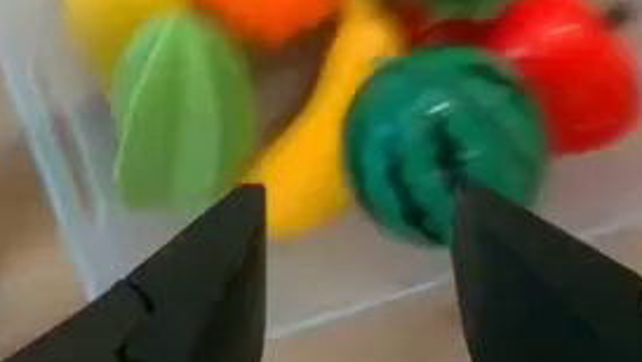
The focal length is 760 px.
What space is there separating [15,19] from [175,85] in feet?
0.263

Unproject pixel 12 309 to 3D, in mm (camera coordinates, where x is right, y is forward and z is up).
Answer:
(-121, 303, -50)

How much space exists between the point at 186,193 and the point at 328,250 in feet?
0.242

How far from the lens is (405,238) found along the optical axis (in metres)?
0.226

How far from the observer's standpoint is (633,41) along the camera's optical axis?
0.294 m

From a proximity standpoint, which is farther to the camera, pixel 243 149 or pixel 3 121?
pixel 3 121

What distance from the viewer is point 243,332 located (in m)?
0.086

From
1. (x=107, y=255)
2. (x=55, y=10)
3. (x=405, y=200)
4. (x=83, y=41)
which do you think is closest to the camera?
(x=405, y=200)

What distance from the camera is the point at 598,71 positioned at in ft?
0.744

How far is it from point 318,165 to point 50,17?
0.115m

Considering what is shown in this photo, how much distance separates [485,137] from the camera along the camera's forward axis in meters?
0.209

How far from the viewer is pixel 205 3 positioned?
243mm

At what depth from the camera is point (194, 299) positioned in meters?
0.072

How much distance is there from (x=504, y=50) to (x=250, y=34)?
3.24 inches

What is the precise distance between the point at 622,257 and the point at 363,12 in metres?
0.157

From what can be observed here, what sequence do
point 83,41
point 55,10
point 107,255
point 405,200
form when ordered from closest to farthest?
point 405,200
point 83,41
point 55,10
point 107,255

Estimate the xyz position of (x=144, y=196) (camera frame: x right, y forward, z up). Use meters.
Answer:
(-0.060, 0.258, -0.005)

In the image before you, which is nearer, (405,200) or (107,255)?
(405,200)

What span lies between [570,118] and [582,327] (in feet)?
0.566

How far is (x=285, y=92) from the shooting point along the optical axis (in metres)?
0.286

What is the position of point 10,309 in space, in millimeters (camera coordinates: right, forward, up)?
(-122, 303, -50)

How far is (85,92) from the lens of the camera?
280 mm
